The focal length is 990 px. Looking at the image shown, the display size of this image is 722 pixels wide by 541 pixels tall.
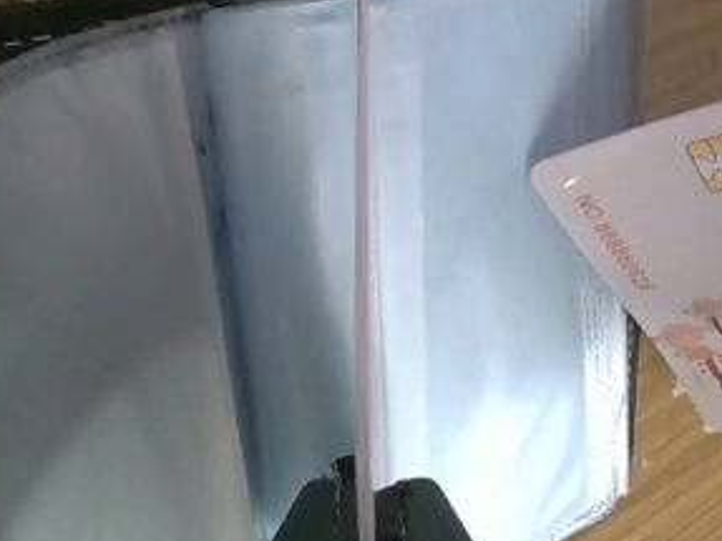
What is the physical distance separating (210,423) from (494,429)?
4.7cm

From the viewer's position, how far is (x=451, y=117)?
13.2 cm

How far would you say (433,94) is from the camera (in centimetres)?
12.9

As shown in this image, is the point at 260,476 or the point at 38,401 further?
the point at 260,476

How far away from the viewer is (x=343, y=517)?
0.289 feet

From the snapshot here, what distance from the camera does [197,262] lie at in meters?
0.118

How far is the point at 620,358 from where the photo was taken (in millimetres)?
170

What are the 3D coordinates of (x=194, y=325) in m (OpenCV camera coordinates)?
(-0.020, 0.006, 0.120)

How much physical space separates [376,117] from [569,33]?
37 mm

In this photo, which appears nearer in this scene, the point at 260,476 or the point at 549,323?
the point at 260,476

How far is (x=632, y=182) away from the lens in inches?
5.66

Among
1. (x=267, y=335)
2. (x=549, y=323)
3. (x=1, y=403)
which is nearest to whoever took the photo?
(x=1, y=403)

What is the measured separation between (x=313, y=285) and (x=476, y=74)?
37mm

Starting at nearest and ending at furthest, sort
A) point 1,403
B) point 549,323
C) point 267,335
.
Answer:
1. point 1,403
2. point 267,335
3. point 549,323

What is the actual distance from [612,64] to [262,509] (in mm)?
84

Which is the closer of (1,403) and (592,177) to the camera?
(1,403)

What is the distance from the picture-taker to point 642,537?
0.213m

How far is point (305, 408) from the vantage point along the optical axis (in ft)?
0.428

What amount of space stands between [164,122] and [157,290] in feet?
0.064

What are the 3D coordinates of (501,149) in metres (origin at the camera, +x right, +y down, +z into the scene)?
(0.020, -0.017, 0.139)

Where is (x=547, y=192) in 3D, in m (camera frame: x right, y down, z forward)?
(0.028, -0.012, 0.146)

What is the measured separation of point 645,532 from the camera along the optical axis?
213mm

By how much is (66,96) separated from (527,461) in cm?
9.3
